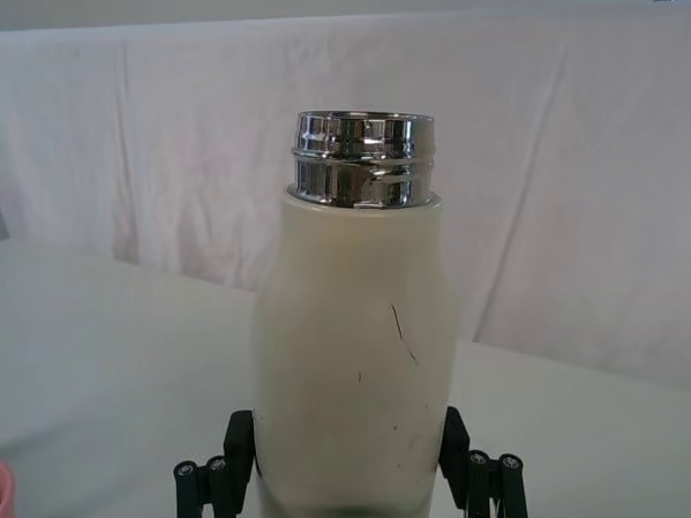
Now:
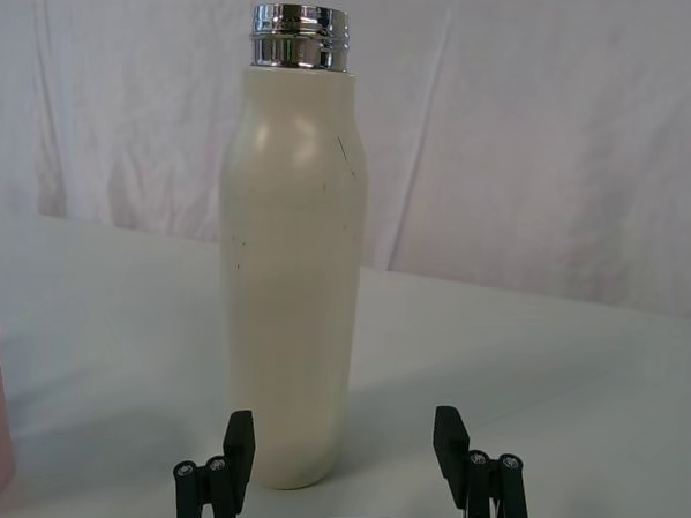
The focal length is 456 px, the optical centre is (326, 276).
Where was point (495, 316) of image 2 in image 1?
[619, 423]
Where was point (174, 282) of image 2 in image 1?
[236, 352]
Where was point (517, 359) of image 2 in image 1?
[660, 502]
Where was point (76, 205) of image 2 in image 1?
[147, 247]
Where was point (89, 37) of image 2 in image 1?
[163, 81]
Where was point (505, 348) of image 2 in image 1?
[640, 481]
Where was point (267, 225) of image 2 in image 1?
[343, 450]
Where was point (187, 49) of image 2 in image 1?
[260, 91]
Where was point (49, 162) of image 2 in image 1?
[122, 203]
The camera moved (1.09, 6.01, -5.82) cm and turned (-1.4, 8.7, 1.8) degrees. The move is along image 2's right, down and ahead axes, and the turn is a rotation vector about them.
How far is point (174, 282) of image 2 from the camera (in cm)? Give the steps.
Match in image 1: (236, 352)
Lens distortion: small
Without the rotation = (236, 352) rotated by (1.4, -8.7, -1.8) degrees = (164, 348)
Shift in y = 348 - 282 = 66 px
Pixels from centre = 348 - 276 = 72 px
Depth = (focal length · move down - pixels from centre · move ahead) / shift = (456 · 6.01 - 72 · (-5.82)) / 66 = (2740.56 - (-419.04)) / 66 = 3159.6 / 66 = 47.9 cm
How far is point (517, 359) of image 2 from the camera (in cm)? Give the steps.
Match in image 1: (660, 502)
Lens distortion: small
Without the rotation = (660, 502) rotated by (1.4, -8.7, -1.8) degrees = (567, 460)
Shift in y = 460 - 359 = 101 px
Pixels from centre = 460 - 276 = 184 px
Depth = (focal length · move down - pixels from centre · move ahead) / shift = (456 · 6.01 - 184 · (-5.82)) / 101 = (2740.56 - (-1070.88)) / 101 = 3811.44 / 101 = 37.7 cm
